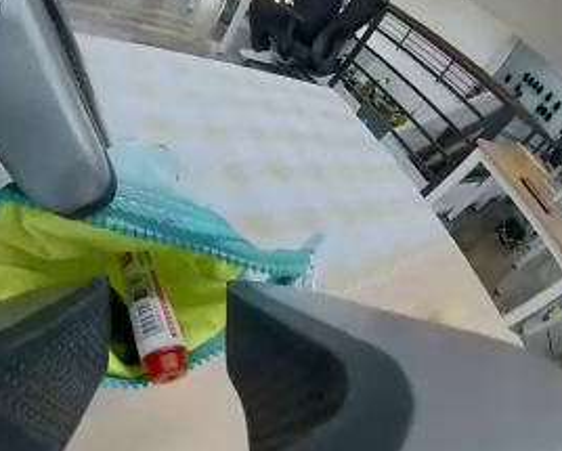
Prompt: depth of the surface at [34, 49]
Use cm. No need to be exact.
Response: approximately 7 centimeters

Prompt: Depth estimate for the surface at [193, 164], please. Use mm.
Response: approximately 336 millimeters

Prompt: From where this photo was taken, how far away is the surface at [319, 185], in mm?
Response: approximately 455 millimeters

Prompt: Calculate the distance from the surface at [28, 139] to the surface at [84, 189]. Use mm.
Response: approximately 26 millimeters

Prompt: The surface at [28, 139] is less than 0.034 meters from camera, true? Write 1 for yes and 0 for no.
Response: 0

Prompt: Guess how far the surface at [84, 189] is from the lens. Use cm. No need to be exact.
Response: approximately 9 centimeters

